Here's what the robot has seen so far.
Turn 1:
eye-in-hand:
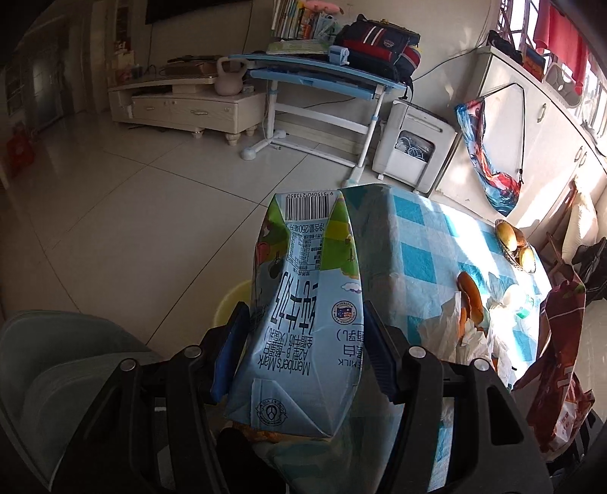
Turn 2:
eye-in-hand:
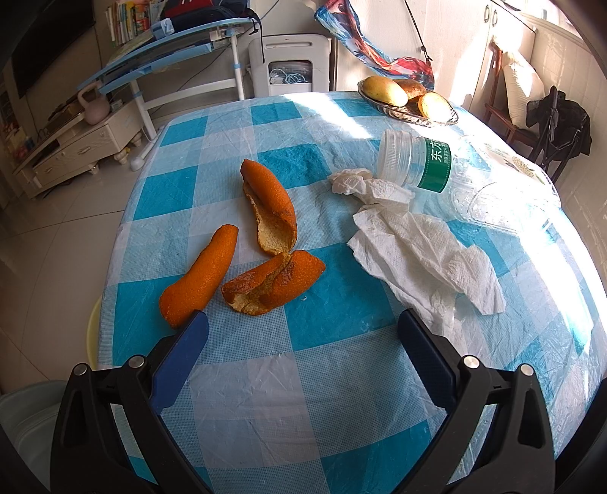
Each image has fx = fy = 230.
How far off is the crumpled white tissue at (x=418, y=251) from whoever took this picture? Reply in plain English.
Looks like 12.1 cm.
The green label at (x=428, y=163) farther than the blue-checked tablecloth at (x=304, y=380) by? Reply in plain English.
The green label at (x=428, y=163) sits 3.1 cm further back.
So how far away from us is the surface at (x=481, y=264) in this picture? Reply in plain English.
The camera is 10.9 cm from the surface at (x=481, y=264).
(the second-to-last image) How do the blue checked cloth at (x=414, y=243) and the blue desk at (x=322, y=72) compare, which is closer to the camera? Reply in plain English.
The blue checked cloth, I think.
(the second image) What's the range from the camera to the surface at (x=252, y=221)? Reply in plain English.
15.0 cm or so.
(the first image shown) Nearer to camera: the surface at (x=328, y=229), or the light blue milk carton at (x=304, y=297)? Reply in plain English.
Going with the light blue milk carton at (x=304, y=297).
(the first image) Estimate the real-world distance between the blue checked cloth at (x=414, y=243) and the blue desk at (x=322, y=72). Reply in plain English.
I'd say 88.6 cm.
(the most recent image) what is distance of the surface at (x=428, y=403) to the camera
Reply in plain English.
Estimated at 8.4 cm.
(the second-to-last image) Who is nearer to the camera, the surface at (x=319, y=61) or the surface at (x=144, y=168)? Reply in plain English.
Closer: the surface at (x=319, y=61)
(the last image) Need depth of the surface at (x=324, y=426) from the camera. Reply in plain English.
I'd estimate 8.2 cm.
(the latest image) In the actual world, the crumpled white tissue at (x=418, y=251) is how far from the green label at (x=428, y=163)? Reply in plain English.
About 5.7 cm.
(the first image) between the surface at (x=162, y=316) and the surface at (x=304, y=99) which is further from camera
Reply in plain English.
The surface at (x=304, y=99) is further.
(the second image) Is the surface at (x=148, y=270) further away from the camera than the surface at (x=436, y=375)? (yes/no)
yes
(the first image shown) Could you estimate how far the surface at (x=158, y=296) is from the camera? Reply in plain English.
Close to 62.0 cm.
